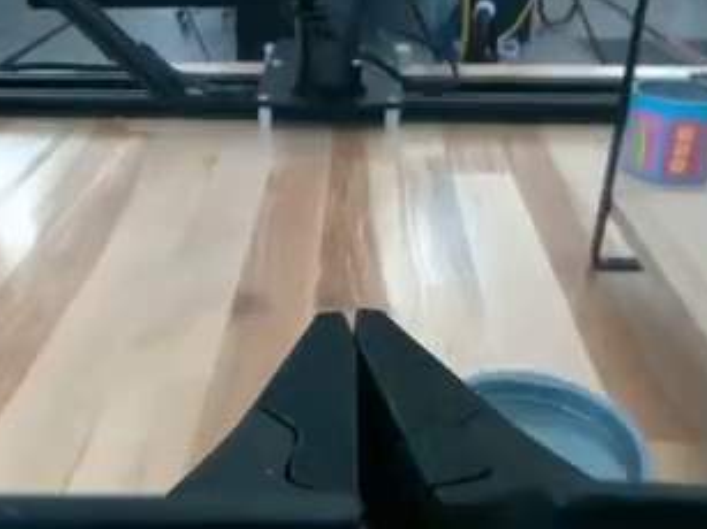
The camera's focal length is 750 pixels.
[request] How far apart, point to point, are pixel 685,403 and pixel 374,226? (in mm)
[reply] 214 mm
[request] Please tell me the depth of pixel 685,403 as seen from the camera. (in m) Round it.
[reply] 0.35 m
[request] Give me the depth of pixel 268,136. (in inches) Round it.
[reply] 25 in
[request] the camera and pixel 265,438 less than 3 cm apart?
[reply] No
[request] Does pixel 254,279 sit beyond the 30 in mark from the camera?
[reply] No
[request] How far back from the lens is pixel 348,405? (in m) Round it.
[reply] 0.08 m
